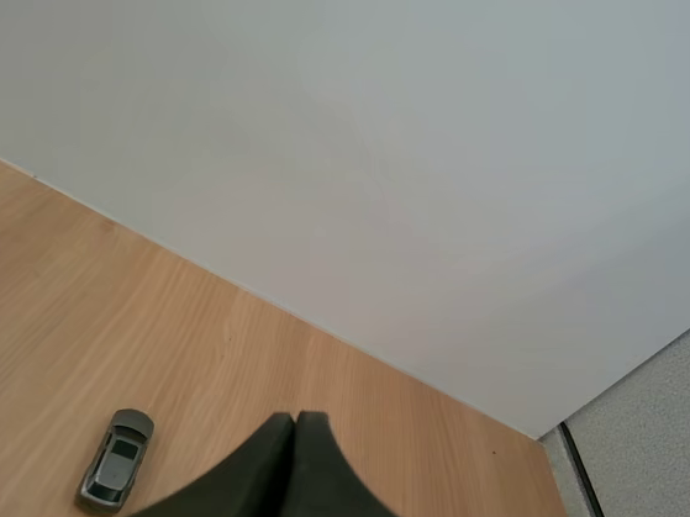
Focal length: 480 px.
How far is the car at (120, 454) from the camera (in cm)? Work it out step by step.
Physical span ≈ 6.4 cm
Edge pixels: (94, 511), (141, 412)
Span in pixels = sqrt((141 - 94)^2 + (511 - 412)^2) = 110 px
Depth = focal length * physical span / span in pixels = 480 * 6.4 / 110 = 27.9 cm
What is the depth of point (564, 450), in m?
0.564
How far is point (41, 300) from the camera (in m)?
0.339
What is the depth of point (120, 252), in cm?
41.5
